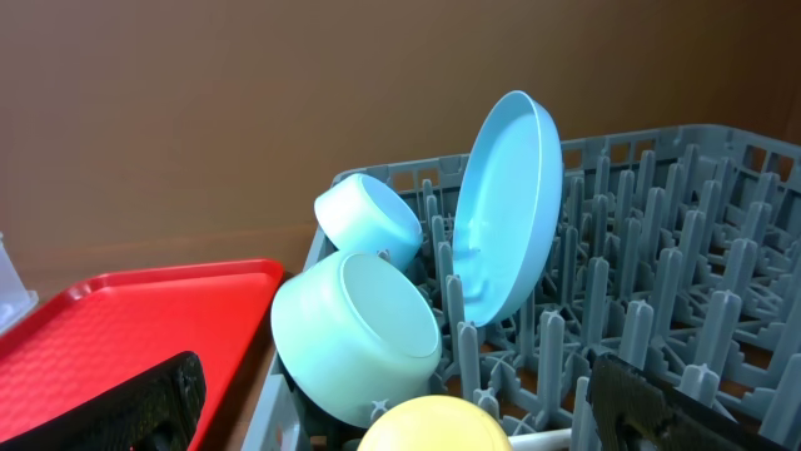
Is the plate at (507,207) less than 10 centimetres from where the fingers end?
No.
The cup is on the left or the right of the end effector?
Right.
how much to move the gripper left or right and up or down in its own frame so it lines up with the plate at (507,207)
Right 9.5 centimetres and down 6.3 centimetres.
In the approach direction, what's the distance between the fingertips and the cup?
3.4 centimetres.
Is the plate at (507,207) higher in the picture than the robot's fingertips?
Yes.
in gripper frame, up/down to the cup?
Down 6.0 centimetres.
